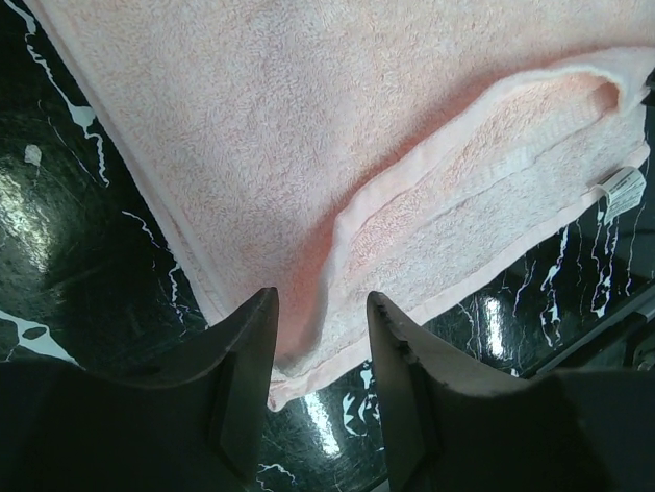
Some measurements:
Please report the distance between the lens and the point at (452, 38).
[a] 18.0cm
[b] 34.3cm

a

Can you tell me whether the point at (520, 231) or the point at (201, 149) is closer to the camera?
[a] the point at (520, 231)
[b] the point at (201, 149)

b

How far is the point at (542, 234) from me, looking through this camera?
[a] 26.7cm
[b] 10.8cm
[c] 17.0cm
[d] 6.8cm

a

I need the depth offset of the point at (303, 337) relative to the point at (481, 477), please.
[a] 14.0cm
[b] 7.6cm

a

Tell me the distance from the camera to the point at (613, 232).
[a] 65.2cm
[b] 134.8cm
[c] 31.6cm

c

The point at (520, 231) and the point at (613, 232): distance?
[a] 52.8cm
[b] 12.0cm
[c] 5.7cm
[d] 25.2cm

b

